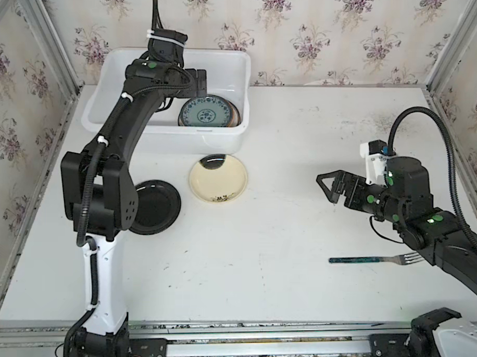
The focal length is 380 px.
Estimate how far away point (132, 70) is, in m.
0.692
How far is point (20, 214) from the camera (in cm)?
97.9
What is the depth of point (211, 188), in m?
0.981
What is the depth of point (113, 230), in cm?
57.4
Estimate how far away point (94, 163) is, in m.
0.518
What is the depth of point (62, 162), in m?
0.544
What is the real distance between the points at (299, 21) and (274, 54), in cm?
13.1
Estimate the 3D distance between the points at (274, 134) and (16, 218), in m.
0.714
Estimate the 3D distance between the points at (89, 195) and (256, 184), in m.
0.577
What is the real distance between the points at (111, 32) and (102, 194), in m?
0.747
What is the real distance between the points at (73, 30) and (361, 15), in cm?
85.9
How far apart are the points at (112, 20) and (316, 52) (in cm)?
63.3
